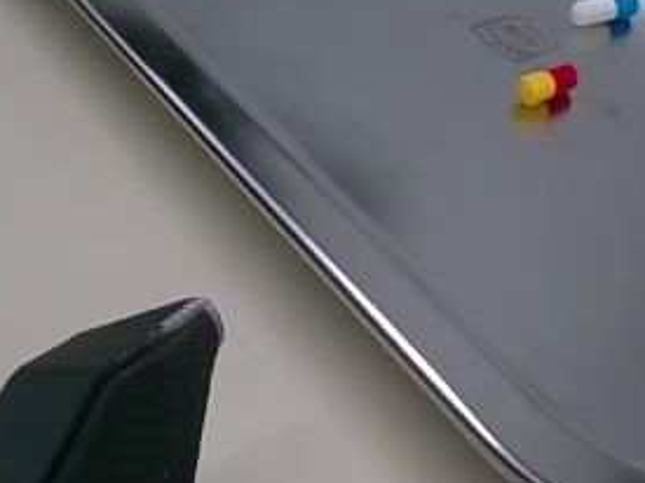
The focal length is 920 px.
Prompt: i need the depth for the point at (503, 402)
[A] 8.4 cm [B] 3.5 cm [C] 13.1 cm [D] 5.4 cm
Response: C

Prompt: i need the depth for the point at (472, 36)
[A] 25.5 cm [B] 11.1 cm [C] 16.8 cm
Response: A

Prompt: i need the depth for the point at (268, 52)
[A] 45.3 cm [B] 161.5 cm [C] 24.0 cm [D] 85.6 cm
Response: C

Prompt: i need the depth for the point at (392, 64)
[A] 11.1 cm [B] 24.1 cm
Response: B

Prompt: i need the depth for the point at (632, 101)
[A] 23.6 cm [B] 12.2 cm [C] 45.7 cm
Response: A

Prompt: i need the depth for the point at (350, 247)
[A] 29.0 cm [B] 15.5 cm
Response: B

